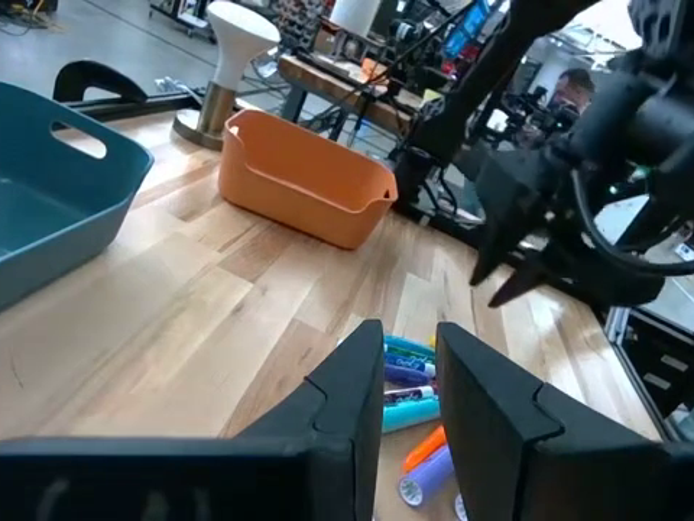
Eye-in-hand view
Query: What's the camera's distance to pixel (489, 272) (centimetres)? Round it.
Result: 42 centimetres.
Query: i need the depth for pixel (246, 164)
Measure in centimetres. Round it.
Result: 50 centimetres.
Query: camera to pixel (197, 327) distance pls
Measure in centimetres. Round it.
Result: 35 centimetres.
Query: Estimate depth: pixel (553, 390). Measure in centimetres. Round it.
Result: 7 centimetres.
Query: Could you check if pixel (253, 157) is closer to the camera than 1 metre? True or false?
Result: True.
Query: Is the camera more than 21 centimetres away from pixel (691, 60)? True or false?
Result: True.
